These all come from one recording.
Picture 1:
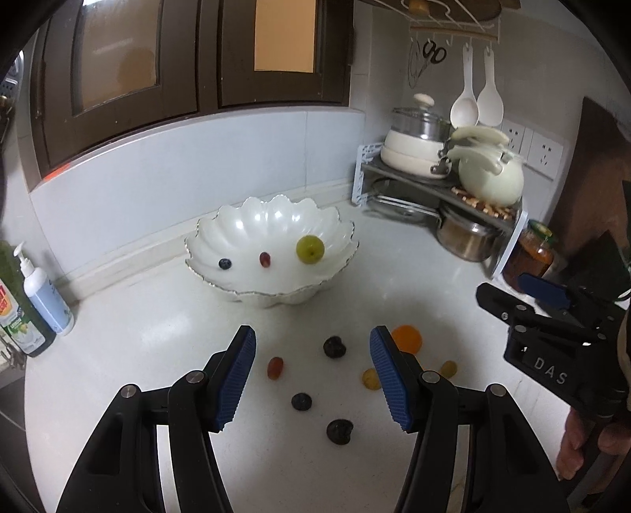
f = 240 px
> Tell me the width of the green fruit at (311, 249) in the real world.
4.9 cm
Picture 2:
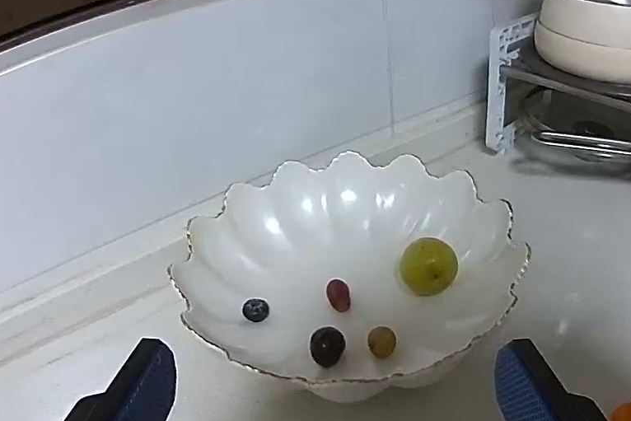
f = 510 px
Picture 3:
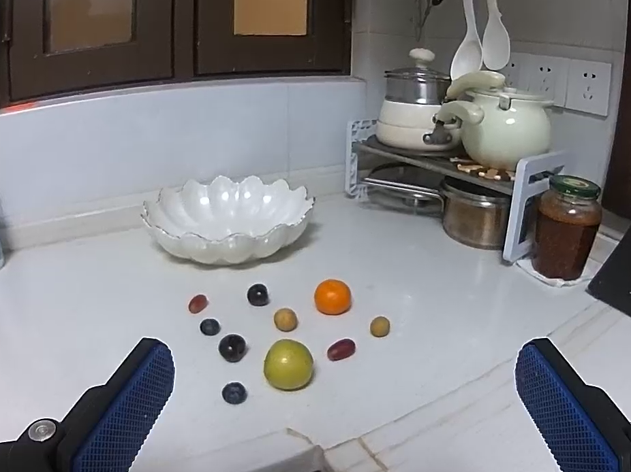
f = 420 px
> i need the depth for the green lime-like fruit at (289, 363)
36.0 cm
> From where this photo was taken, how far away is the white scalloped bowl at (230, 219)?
74.5 cm
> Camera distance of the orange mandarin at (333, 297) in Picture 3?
48.8 cm
